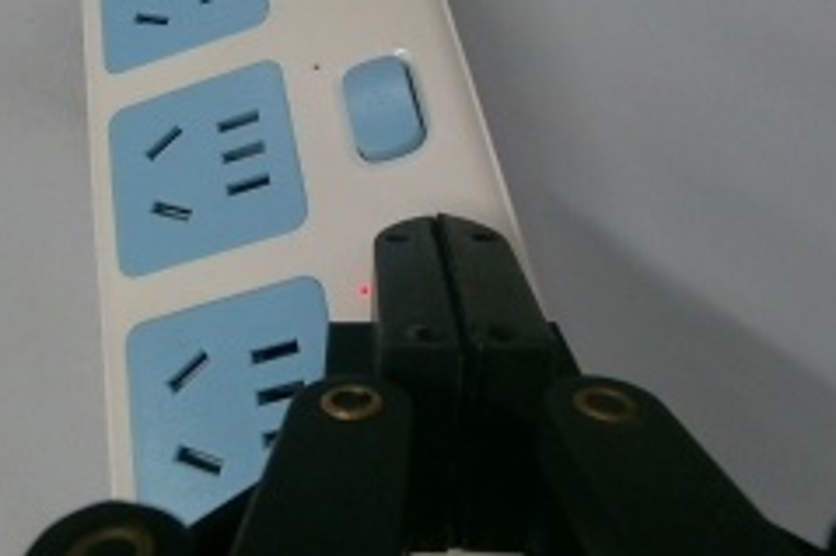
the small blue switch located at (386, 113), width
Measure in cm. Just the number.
1.0
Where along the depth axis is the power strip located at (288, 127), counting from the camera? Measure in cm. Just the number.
13.0
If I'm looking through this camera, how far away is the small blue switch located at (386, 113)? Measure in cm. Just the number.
12.5
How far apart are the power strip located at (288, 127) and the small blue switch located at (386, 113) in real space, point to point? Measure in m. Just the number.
0.017
